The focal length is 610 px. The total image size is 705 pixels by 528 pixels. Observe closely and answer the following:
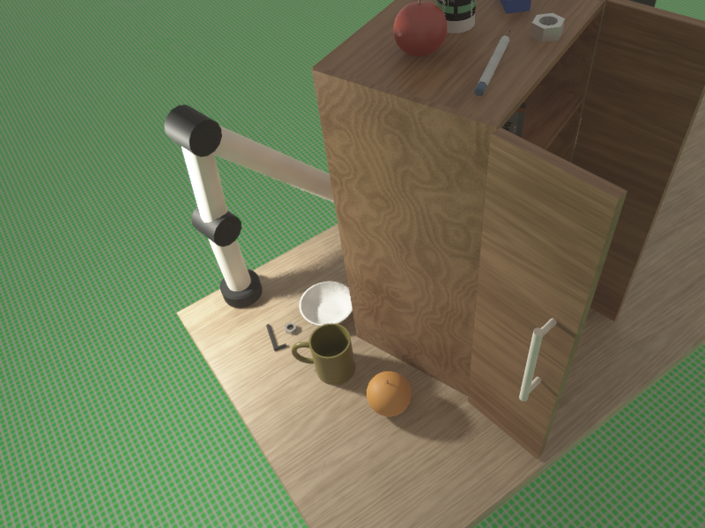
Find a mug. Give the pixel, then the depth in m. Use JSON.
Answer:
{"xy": [329, 346], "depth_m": 1.081}

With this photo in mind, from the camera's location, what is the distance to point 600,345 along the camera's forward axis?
1.054 meters

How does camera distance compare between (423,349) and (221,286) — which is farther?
(221,286)

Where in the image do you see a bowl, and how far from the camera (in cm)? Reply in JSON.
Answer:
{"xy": [326, 304], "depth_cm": 116.8}

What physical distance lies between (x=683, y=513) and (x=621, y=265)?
0.904 meters

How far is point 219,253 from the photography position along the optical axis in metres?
1.089

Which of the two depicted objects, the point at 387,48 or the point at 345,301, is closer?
the point at 387,48

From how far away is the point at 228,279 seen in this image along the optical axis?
1145 mm

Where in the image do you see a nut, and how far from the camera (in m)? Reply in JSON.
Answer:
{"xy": [547, 27], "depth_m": 0.681}

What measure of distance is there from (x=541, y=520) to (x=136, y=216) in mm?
1826

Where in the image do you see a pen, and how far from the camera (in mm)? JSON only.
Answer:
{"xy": [492, 65], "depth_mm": 656}

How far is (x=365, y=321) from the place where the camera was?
3.462 ft

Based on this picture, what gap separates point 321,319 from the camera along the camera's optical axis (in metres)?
1.146

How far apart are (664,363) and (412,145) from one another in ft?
2.087

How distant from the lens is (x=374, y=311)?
3.308 feet

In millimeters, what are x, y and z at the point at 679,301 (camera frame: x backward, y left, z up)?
(-1096, -586, -67)

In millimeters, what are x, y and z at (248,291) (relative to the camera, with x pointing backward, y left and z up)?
(-1167, 199, -53)

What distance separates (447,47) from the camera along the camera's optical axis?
0.707m

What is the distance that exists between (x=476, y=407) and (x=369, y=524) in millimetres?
251

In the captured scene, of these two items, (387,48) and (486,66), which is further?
(387,48)

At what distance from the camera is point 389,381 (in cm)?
97.3
